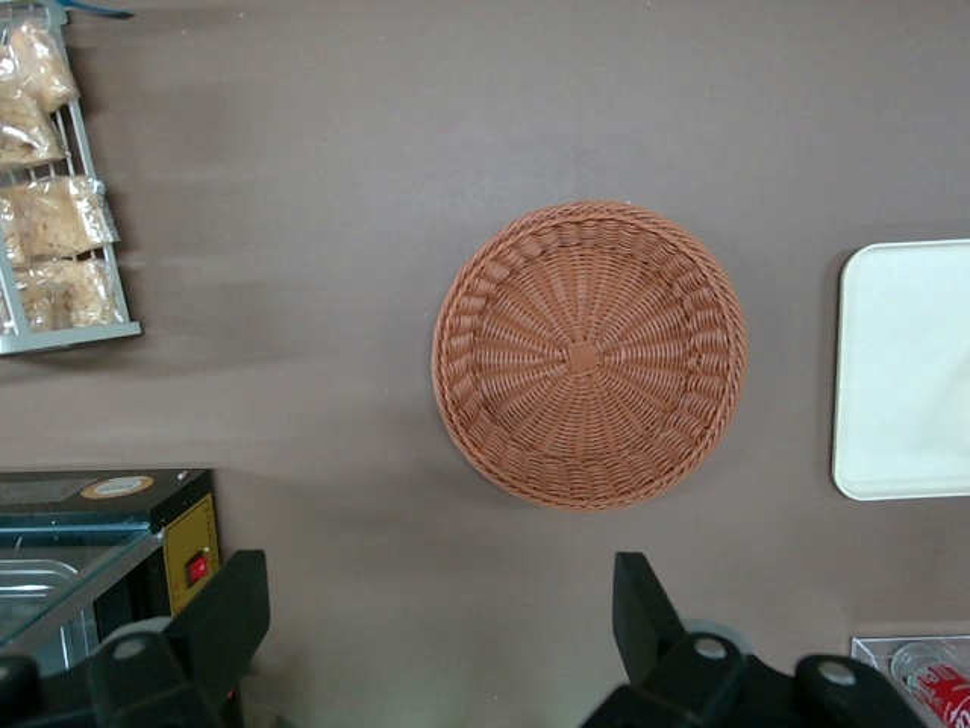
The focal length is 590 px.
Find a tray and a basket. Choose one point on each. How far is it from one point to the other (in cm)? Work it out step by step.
Tray: at (910, 373), depth ≈ 60.2 cm
Basket: at (590, 354), depth ≈ 59.5 cm
Gap across the image ≈ 33.2 cm
Depth gap = 60.2 − 59.5 = 0.7 cm
Distance = √(gap across the image² + depth gap²) = √(33.2² + 0.7²) = 33.2 cm
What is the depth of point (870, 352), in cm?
59.9
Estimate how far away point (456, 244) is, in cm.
58.9
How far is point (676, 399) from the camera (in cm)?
59.6
